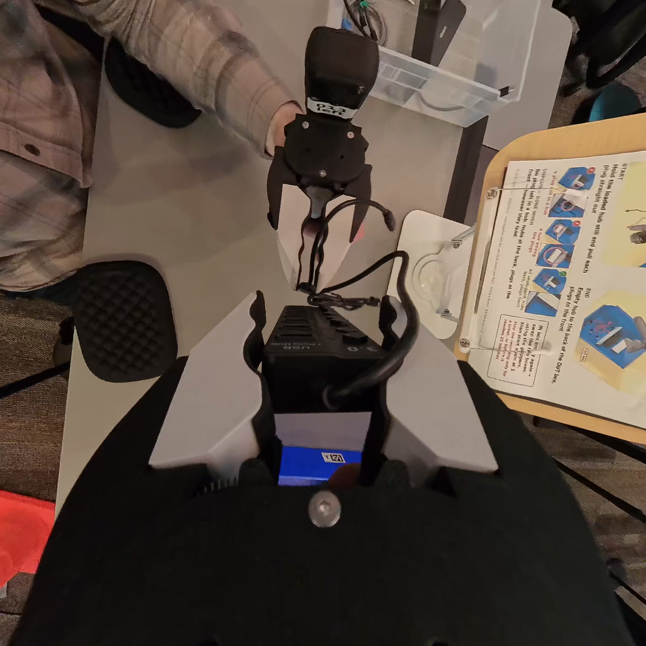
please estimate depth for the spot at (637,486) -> About 190 centimeters.
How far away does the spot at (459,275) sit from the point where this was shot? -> About 54 centimeters.
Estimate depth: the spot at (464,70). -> About 49 centimeters.
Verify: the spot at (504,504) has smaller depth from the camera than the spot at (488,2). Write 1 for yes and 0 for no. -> 1
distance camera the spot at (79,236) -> About 44 centimeters.
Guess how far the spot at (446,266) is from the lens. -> About 53 centimeters.
